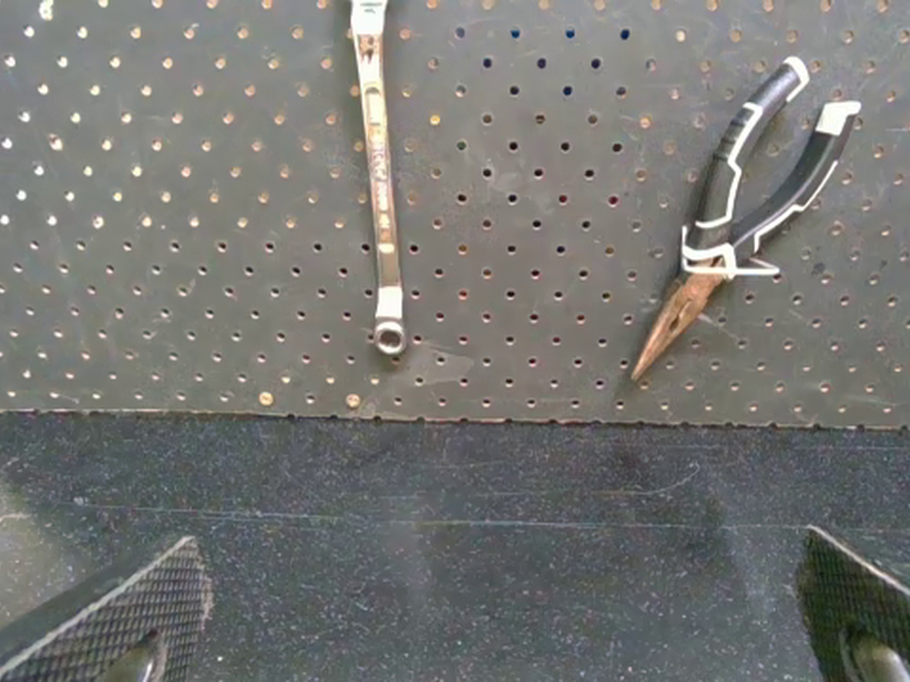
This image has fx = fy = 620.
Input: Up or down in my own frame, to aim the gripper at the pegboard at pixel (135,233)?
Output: down
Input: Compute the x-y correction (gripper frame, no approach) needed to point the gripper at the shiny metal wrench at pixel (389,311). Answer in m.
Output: 0.068 meters left; 0.060 meters down
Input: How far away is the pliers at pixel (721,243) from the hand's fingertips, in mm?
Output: 255 millimeters
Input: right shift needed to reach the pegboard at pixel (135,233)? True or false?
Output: false
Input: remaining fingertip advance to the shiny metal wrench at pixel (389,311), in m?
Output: 0.233 meters
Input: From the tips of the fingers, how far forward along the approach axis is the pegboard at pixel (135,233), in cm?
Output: 24.3 centimeters
